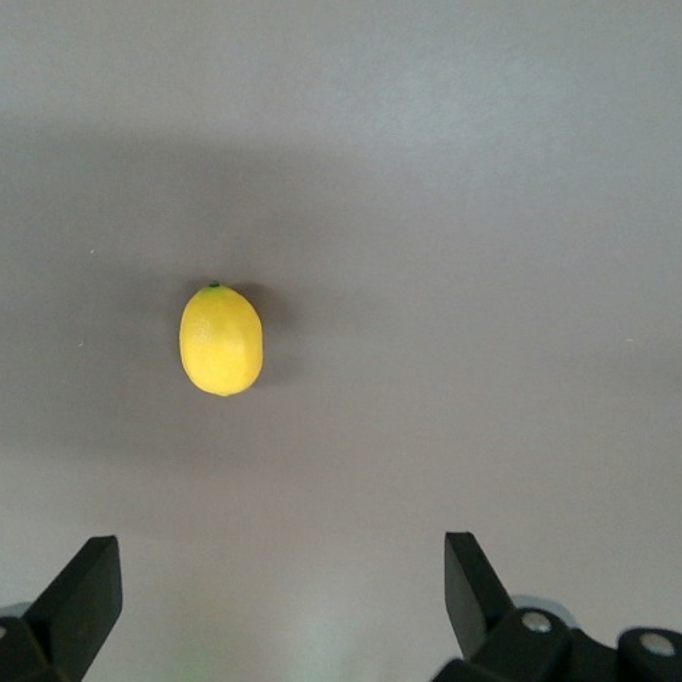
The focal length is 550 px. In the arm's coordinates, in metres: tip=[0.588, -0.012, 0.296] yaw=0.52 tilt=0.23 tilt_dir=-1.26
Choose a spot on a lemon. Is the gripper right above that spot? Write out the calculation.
Lemon: pixel (222, 354)
Going straight down, the gripper lands at: (319, 291)
Error right in the picture ≈ -0.069 m
Error up in the picture ≈ -0.033 m
Picture right, in the arm's axes = (cos(yaw), sin(yaw)) = (cos(0.52), sin(0.52)) = (0.868, 0.497)
Picture up, in the arm's axes = (-sin(yaw), cos(yaw)) = (-0.497, 0.868)
Move = error right × picture right + error up × picture up = -0.069 × (0.868, 0.497) + (-0.033) × (-0.497, 0.868) = (-0.043, -0.063) m
New position = tip + move = (0.588, -0.012) + (-0.043, -0.063) = (0.545, -0.075) m
Distance to move = √((-0.043)² + (-0.063)²) = 0.076 m
Lined up (within 0.02 m)? 0.076 ≥ 0.02, so no
